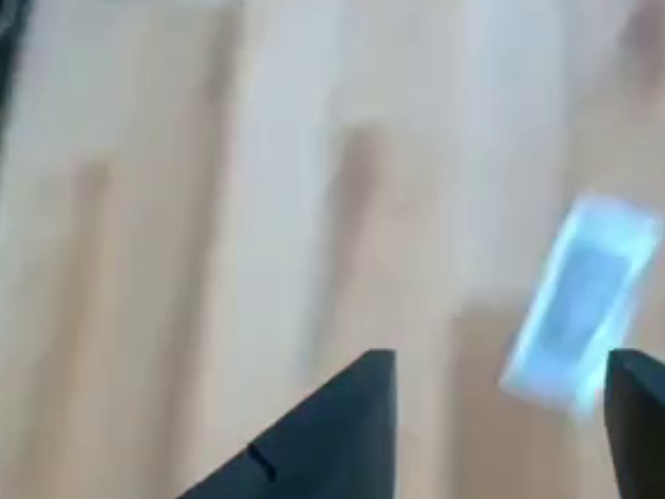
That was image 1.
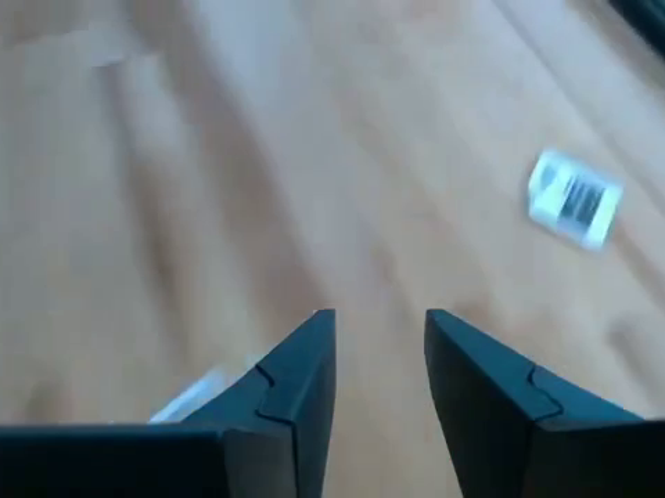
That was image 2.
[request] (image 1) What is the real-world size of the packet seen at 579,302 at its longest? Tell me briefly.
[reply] It comes to about 7.3 centimetres.
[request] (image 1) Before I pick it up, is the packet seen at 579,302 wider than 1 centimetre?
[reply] yes
